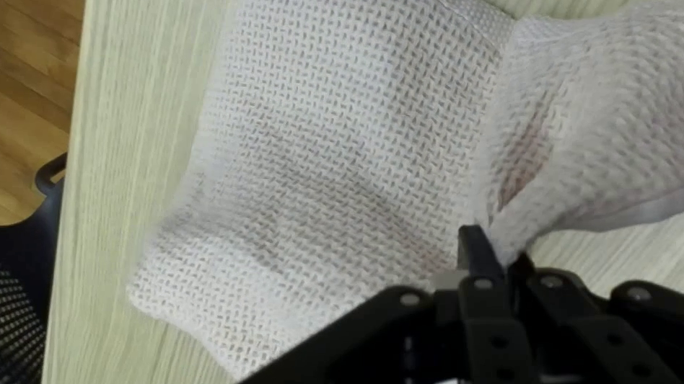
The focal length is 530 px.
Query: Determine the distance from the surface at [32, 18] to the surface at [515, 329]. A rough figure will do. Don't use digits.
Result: one hundred forty-nine centimetres
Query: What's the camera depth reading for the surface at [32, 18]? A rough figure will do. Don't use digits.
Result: one hundred thirty-one centimetres
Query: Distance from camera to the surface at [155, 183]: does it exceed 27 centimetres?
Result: yes
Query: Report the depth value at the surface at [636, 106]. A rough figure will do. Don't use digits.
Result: fifteen centimetres
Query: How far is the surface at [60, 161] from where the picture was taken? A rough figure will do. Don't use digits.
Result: ninety-three centimetres
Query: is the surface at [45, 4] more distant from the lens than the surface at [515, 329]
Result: yes
